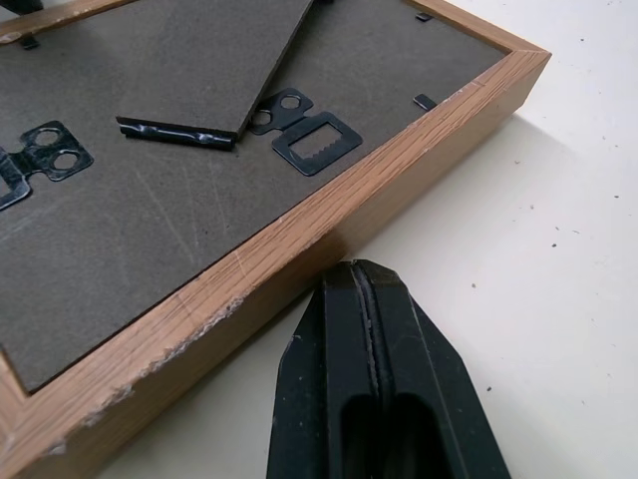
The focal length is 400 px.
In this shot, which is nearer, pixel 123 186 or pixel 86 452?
pixel 86 452

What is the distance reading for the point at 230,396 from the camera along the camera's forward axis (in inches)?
3.47

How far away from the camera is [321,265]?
0.090 meters

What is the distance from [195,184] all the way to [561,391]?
99mm

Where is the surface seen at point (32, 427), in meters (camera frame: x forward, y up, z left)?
(0.061, -0.030, 0.044)

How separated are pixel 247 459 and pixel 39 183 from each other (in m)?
0.078

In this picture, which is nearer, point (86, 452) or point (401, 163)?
point (86, 452)

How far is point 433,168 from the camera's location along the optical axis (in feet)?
0.361

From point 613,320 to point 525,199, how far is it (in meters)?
0.042

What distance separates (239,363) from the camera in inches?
3.64

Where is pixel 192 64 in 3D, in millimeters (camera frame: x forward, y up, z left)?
(114, 51, 35)

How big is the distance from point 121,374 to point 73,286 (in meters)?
0.022

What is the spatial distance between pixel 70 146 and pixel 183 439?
0.076 meters

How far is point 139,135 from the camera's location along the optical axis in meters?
0.102

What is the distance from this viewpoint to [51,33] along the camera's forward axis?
13.2 cm

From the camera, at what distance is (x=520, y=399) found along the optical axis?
90mm

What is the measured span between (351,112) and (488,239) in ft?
0.177

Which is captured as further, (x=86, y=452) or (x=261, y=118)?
(x=261, y=118)

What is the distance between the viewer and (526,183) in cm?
12.7

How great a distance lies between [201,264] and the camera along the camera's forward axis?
0.077 metres

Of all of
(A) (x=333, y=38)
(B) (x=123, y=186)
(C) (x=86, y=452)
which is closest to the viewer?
(C) (x=86, y=452)

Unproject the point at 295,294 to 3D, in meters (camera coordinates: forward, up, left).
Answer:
(0.090, -0.013, 0.004)

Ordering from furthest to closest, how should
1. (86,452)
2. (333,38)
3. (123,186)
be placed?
(333,38) → (123,186) → (86,452)
